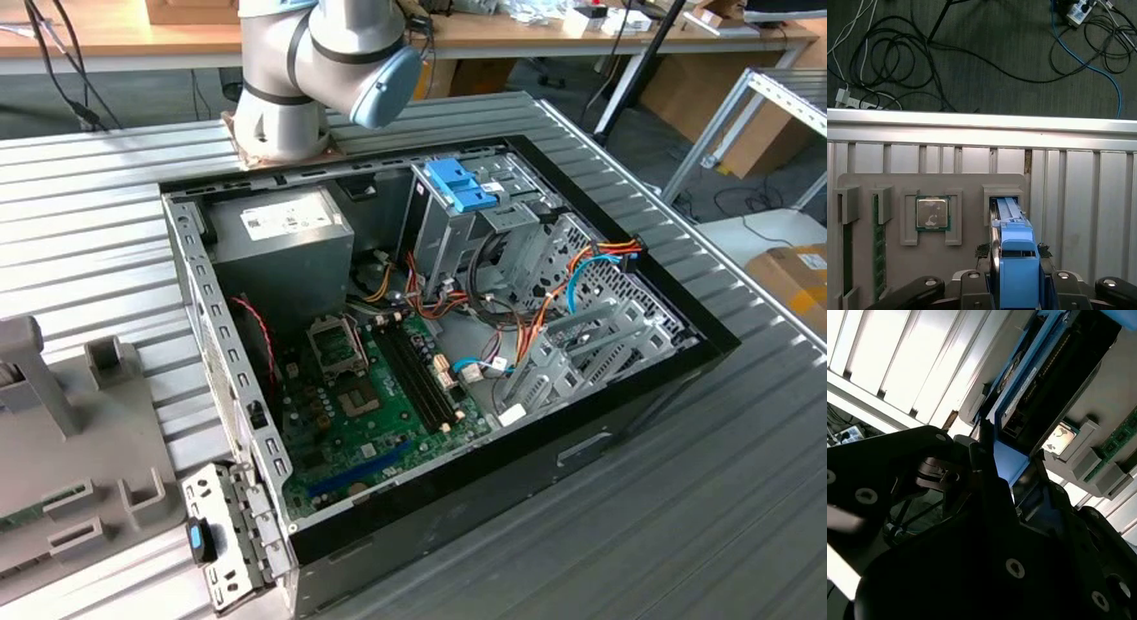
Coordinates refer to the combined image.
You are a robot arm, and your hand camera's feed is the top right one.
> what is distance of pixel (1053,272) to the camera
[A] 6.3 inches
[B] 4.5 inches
B
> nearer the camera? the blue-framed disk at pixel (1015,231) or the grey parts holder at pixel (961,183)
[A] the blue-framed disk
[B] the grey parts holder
A
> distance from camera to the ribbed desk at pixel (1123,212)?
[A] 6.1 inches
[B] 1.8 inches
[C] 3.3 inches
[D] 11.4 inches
D
